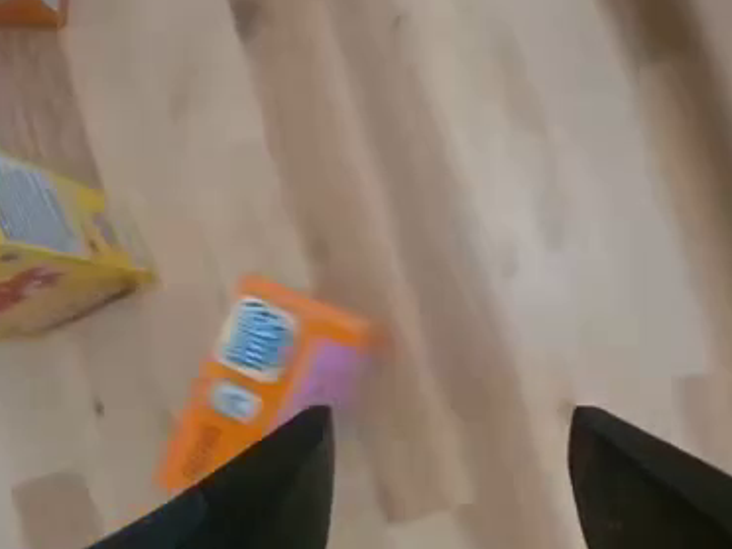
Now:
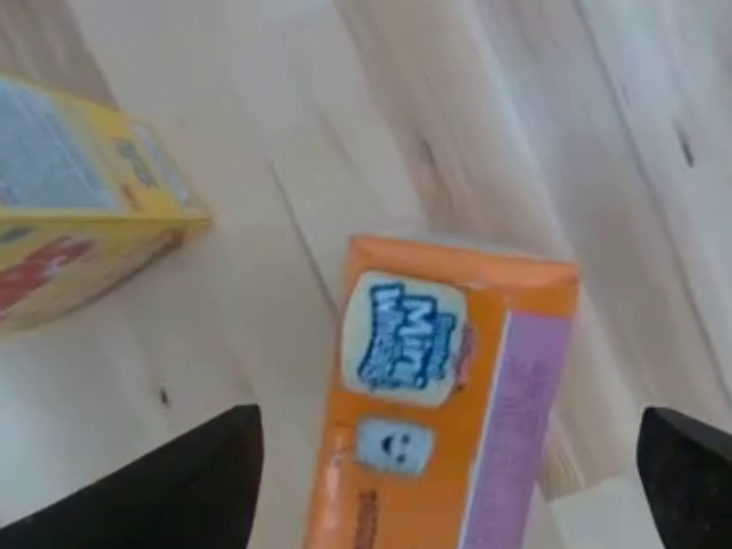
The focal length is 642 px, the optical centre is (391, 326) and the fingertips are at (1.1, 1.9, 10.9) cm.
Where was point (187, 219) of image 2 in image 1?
[134, 271]
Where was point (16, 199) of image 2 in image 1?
[15, 236]
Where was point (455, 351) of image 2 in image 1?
[285, 352]
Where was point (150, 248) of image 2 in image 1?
[105, 291]
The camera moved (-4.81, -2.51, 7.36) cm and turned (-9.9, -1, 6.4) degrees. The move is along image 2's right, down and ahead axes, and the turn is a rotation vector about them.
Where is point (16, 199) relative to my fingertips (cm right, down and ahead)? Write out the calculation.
Match in image 1: (15, 236)
Lens distortion: small
With the camera's turn undone = (15, 236) rotated by (9.9, 1, -6.4) degrees = (3, 165)
Disparity in y = 165 − 199 = -34 px
Pixels from centre = 165 − 326 = -161 px
Depth = (focal length × move down − pixels from centre × move ahead) / disparity = (642 × (-2.51) − (-161) × 7.36) / (-34) = (-1611.42 − (-1184.96)) / (-34) = -426.46 / (-34) = 12.5 cm
Right of the camera = (x − centre x) × depth / focal length = (16 − 391) × 12.5 / 642 = -7.3 cm
Down from the camera = (y − centre y) × depth / focal length = (199 − 326) × 12.5 / 642 = -2.5 cm
From the fingertips = (right, down, depth) − fingertips = (-7.3, -2.5, 12.5) − (1.1, 1.9, 10.9) = (-8.4, -4.4, 1.6) cm
If I closed now, would that point be between the fingertips? no
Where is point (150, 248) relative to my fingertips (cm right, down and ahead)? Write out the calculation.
Match in image 1: (105, 291)
Lens distortion: small
With the camera's turn undone = (105, 291) rotated by (9.9, 1, -6.4) degrees = (104, 211)
Disparity in x = 104 − 150 = -46 px
Pixels from centre = 104 − 391 = -287 px
Depth = (focal length × move right − pixels from centre × move ahead) / disparity = (642 × (-4.81) − (-287) × 7.36) / (-46) = (-3088.02 − (-2112.32)) / (-46) = -975.7 / (-46) = 21.2 cm
Right of the camera = (x − centre x) × depth / focal length = (150 − 391) × 21.2 / 642 = -8.0 cm
Down from the camera = (y − centre y) × depth / focal length = (248 − 326) × 21.2 / 642 = -2.6 cm
From the fingertips = (right, down, depth) − fingertips = (-8.0, -2.6, 21.2) − (1.1, 1.9, 10.9) = (-9.1, -4.5, 10.3) cm
If I closed now, would that point be between the fingertips? no
